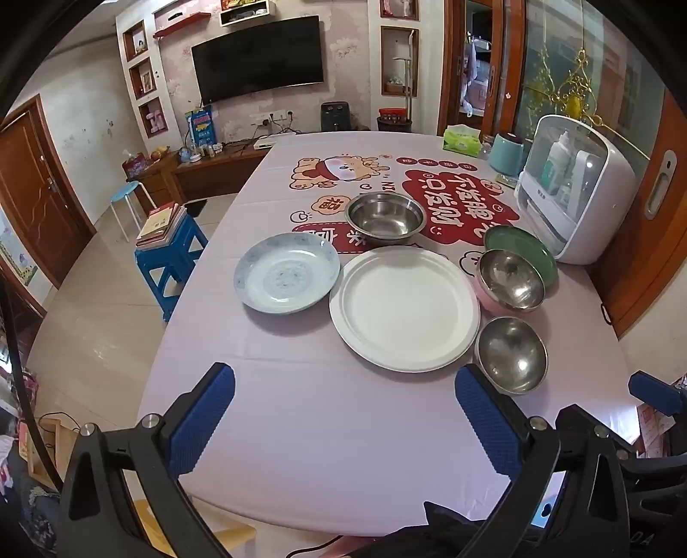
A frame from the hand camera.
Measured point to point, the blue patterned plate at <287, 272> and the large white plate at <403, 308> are twenty centimetres apart.
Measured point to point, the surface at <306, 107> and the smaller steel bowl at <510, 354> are two hundred twenty-nine centimetres apart.
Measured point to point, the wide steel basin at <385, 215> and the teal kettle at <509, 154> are fifty-four centimetres apart.
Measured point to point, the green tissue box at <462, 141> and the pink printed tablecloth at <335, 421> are ninety-two centimetres apart.
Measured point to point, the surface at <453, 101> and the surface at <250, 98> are one hundred sixty-four centimetres apart.
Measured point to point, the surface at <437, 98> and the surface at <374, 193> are one hundred seventy-four centimetres apart.
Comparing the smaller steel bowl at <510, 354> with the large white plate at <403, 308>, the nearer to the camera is the smaller steel bowl.
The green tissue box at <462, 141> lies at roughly seventy-five centimetres from the camera.
